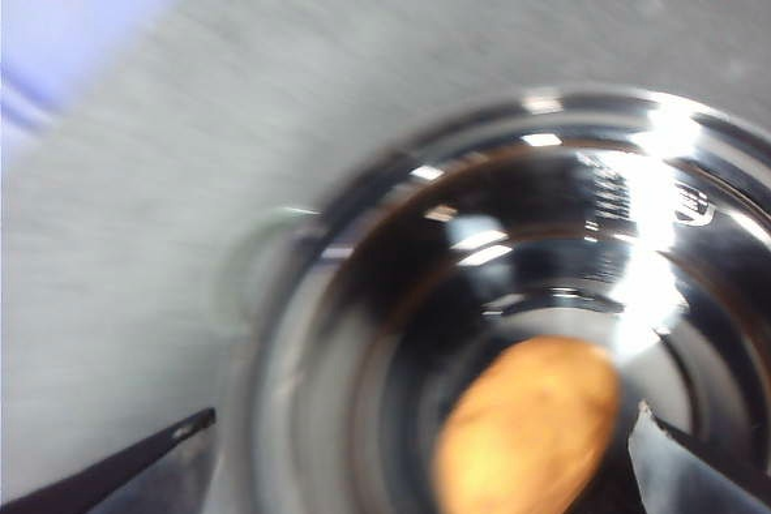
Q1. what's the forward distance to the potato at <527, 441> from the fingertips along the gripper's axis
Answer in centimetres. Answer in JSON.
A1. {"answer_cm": 7.1}

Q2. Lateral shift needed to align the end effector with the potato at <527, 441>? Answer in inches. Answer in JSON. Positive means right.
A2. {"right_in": 1.5}

